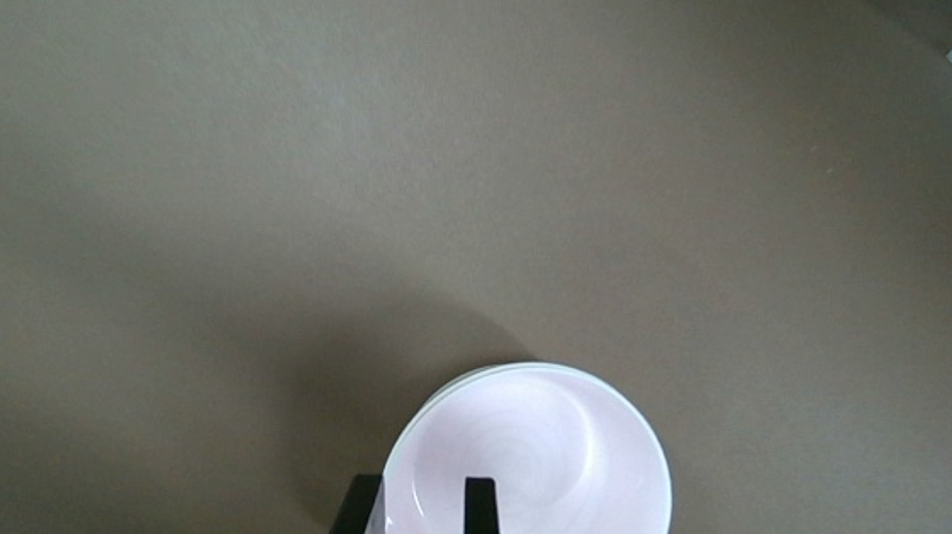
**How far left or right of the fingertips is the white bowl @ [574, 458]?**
The lateral shift required before the jaws line up with the white bowl is 6.0cm to the right.

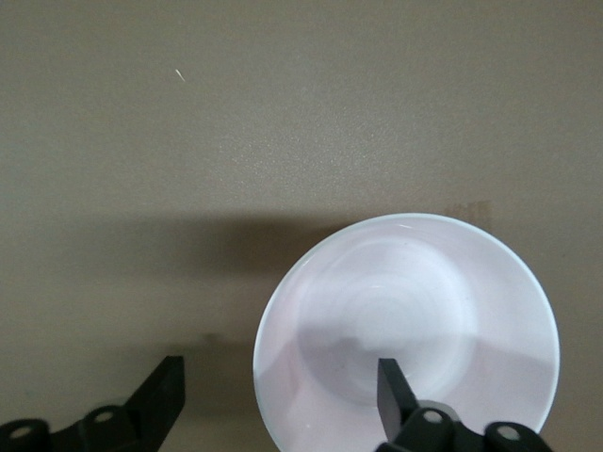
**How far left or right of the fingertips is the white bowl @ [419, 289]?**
The lateral shift required before the jaws line up with the white bowl is 6.8cm to the right.

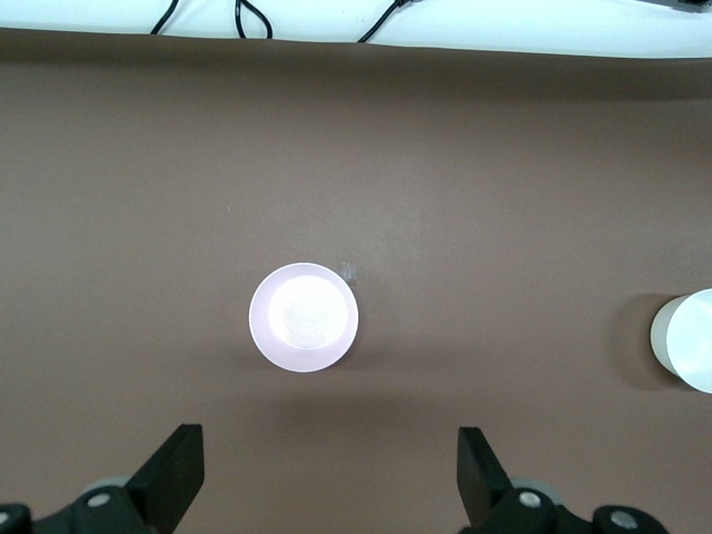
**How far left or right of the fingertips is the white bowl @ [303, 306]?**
The lateral shift required before the jaws line up with the white bowl @ [303, 306] is 5.8cm to the left.

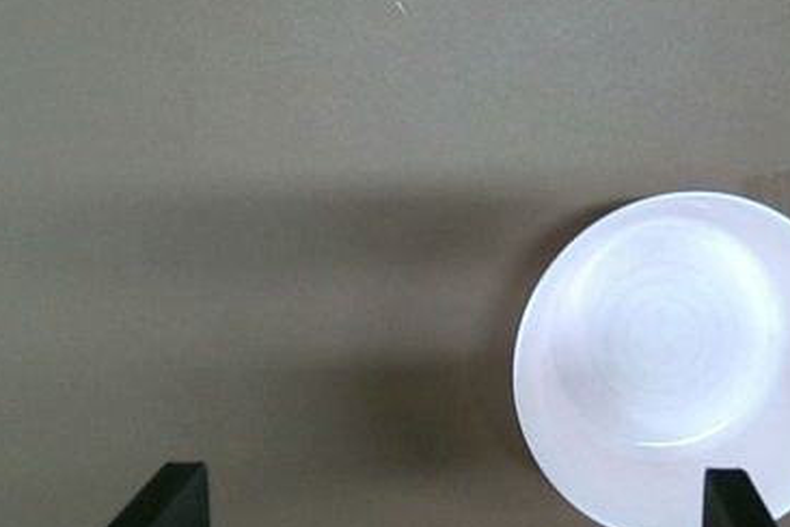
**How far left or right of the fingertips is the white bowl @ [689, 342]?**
The lateral shift required before the jaws line up with the white bowl is 7.8cm to the right.

